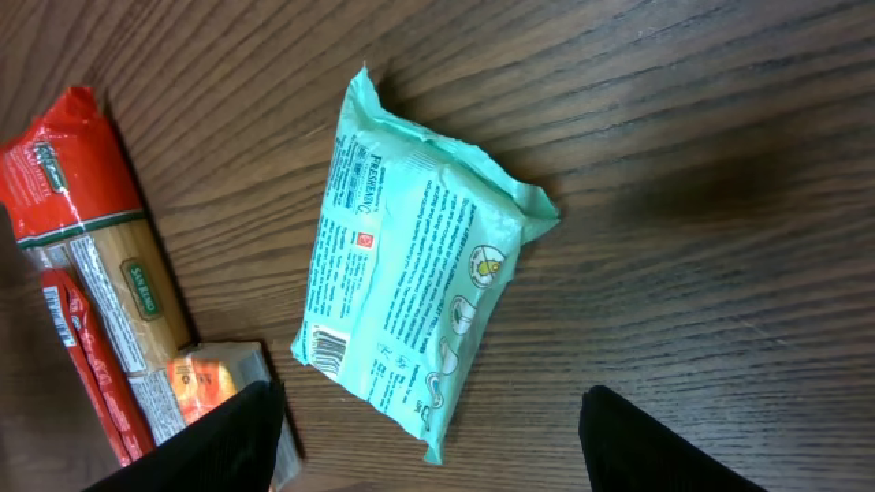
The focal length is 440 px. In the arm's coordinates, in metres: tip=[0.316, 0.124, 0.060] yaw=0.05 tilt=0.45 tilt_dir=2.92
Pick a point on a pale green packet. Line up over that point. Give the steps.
Pale green packet: pixel (429, 219)
Spot straight below the gripper: (518, 290)
Error right in the picture: about -0.022 m
Error up in the picture: about 0.029 m
Picture right, in the arm's axes = (cos(yaw), sin(yaw)) = (cos(0.05), sin(0.05)) = (0.999, 0.050)
Picture up, in the arm's axes = (-sin(yaw), cos(yaw)) = (-0.050, 0.999)
Move = error right * picture right + error up * picture up = -0.022 * (0.999, 0.050) + 0.029 * (-0.050, 0.999) = (-0.023, 0.028) m
Goal = tip + move = (0.316, 0.124) + (-0.023, 0.028) = (0.293, 0.152) m
Length of the move = sqrt((-0.023)^2 + 0.028^2) = 0.036 m
Lined up before the move (within 0.02 m)? 0.036 >= 0.02, so no
